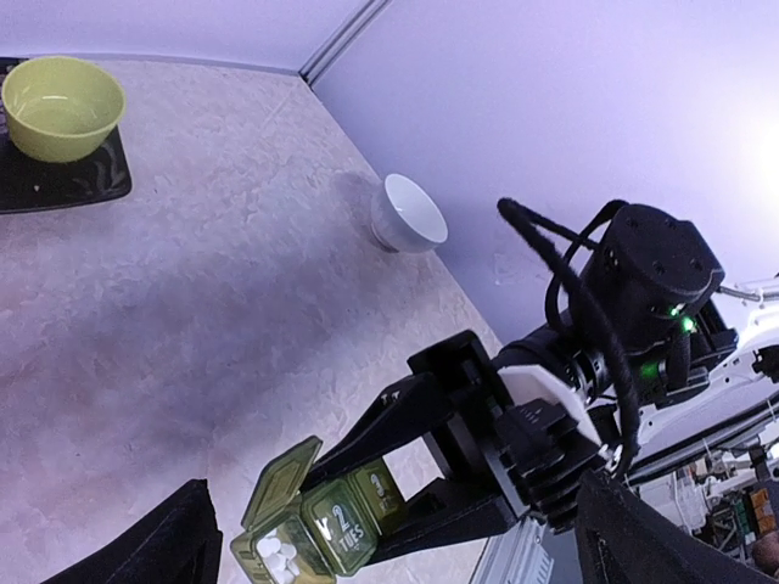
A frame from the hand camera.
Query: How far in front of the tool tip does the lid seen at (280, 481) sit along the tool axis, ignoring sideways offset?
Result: Approx. 0.037 meters
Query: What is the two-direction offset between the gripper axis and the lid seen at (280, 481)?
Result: Left: 0.042 meters and down: 0.038 meters
